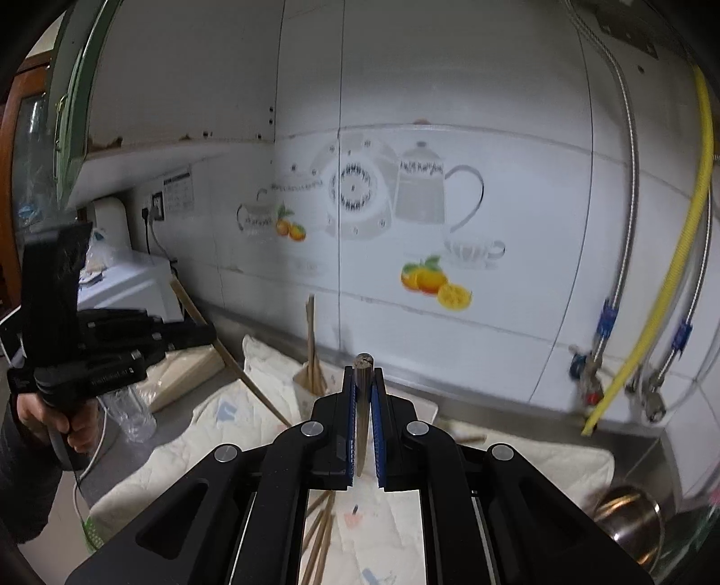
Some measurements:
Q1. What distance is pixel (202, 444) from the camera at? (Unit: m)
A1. 0.386m from the camera.

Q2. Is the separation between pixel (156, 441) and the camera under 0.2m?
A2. no

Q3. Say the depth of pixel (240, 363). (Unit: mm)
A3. That's 612mm.

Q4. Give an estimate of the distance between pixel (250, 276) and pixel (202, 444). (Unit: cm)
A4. Around 33.8cm, point to point.

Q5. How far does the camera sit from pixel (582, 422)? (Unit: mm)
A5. Roughly 293mm.

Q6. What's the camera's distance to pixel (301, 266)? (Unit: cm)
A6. 45.1cm.

